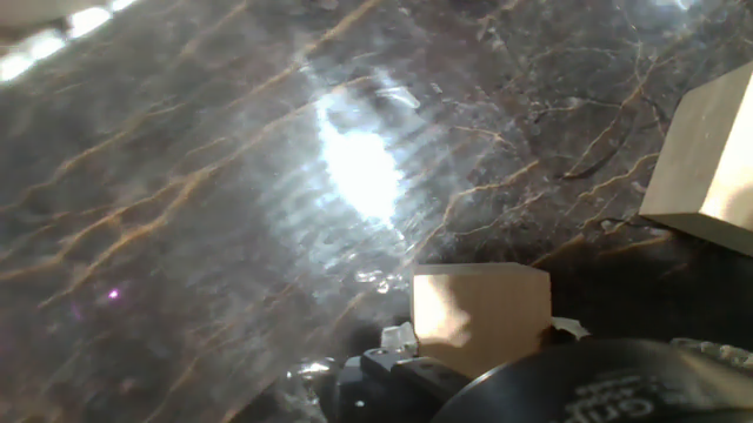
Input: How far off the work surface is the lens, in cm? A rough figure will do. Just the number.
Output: 31
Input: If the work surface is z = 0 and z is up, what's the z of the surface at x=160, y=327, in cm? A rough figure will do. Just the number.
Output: 0
